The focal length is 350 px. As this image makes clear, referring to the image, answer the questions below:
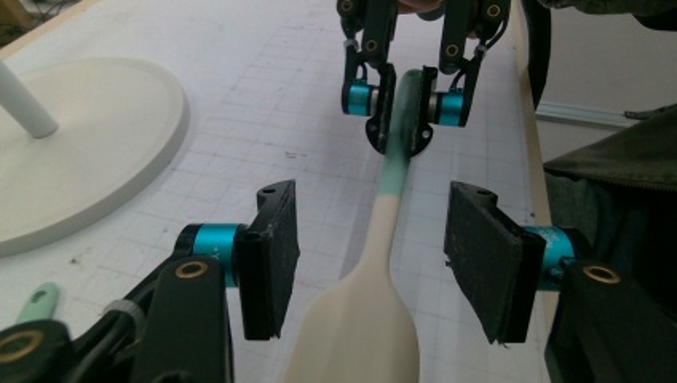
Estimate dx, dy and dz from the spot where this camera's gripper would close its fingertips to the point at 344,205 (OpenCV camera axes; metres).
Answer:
(-0.006, 0.002, 0.107)

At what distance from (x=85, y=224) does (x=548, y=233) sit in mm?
249

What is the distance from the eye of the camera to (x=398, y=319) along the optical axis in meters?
0.11

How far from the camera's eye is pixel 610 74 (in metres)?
1.22

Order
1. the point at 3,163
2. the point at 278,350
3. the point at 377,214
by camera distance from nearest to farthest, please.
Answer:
1. the point at 377,214
2. the point at 278,350
3. the point at 3,163

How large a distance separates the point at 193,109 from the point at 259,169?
9.7cm

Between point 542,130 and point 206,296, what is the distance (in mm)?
1316

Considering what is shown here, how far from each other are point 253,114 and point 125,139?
95 mm

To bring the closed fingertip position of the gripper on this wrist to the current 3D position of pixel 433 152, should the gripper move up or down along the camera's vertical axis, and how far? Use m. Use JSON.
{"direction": "up", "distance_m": 0.035}

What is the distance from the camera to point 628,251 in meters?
0.28

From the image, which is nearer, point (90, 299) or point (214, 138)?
point (90, 299)

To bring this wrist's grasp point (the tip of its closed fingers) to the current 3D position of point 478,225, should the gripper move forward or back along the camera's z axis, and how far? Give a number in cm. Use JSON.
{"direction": "back", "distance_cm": 2.6}

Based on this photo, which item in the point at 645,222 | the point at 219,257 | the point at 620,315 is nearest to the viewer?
the point at 620,315

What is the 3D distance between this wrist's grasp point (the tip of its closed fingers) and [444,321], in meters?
0.09

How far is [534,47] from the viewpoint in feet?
1.01

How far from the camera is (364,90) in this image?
16.3cm

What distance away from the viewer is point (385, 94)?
6.34 inches

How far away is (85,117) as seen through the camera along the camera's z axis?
0.892 feet

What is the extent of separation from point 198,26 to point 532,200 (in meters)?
0.38

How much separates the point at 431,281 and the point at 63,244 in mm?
220

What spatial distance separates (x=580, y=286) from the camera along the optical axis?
62 mm

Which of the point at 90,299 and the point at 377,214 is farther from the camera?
the point at 90,299

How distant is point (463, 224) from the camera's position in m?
0.10

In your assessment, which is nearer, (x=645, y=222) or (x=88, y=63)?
(x=645, y=222)

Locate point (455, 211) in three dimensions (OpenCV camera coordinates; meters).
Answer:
(0.036, 0.006, 0.105)

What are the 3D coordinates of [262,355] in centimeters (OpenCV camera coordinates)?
(-3.7, 7.9, 16.6)

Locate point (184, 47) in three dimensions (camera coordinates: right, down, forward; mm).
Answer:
(-160, -149, 357)
